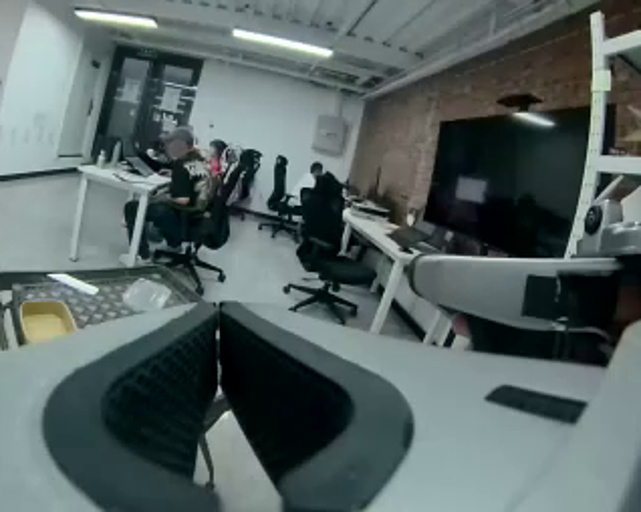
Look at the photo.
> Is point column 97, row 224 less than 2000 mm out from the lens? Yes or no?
No.
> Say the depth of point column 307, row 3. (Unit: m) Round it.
2.50 m.
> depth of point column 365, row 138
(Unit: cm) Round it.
471 cm.
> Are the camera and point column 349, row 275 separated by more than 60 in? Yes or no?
Yes.
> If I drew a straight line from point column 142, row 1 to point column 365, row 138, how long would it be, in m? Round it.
3.87 m.
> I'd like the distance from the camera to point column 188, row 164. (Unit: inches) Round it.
77 in.
